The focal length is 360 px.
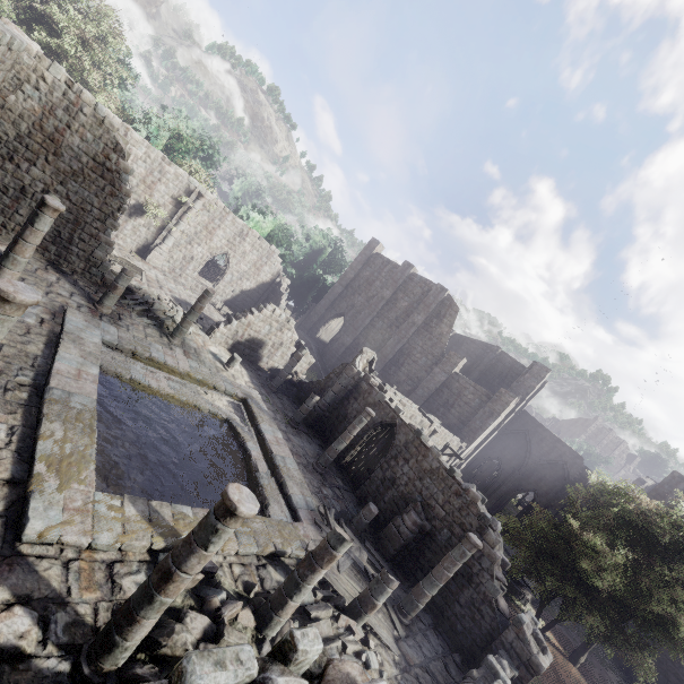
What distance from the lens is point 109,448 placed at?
398 inches

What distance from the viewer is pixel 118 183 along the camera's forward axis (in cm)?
1628

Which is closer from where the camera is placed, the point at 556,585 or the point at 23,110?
the point at 23,110

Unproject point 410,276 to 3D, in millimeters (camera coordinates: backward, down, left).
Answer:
(-35193, -6314, -6616)

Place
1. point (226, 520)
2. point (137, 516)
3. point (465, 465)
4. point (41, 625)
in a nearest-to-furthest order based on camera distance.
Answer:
point (226, 520), point (41, 625), point (137, 516), point (465, 465)

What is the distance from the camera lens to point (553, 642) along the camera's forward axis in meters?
21.2

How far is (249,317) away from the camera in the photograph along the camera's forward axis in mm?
22714

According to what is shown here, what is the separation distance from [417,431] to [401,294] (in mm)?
19179

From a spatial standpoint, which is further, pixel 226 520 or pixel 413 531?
pixel 413 531

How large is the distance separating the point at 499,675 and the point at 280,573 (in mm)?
7394

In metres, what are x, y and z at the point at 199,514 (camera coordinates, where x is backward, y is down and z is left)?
(-9.79, 4.77, 3.93)

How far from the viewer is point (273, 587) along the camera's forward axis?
987 centimetres

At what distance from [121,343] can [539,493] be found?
36897mm

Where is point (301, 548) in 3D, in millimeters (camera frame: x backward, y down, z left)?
(-11442, 6636, 1315)

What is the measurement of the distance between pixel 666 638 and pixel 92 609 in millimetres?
23091

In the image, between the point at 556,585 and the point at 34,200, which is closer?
the point at 34,200

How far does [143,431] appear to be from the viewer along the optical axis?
11.7m

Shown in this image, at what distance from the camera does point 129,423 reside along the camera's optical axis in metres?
11.5

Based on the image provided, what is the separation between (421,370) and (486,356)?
34.3 feet

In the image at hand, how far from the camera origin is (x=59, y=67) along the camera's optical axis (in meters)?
13.7

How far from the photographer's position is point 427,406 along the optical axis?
31009 millimetres

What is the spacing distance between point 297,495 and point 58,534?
8.43 m

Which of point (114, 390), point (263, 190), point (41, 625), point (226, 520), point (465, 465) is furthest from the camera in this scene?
point (263, 190)
